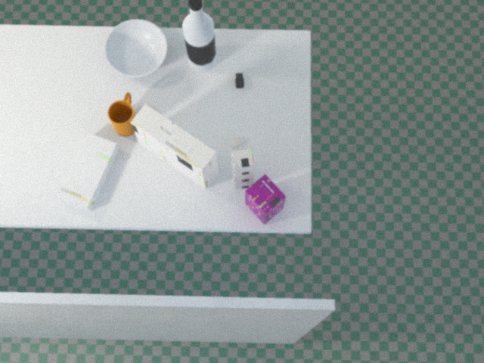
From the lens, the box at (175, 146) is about 171 cm away.
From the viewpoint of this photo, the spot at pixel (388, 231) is 264 cm away.
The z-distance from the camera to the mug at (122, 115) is 190 cm.
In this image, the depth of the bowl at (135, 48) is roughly 195 cm.
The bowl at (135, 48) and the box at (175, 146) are 39 cm apart.
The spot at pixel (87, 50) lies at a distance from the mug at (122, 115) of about 21 cm.
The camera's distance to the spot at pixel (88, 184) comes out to 181 cm.
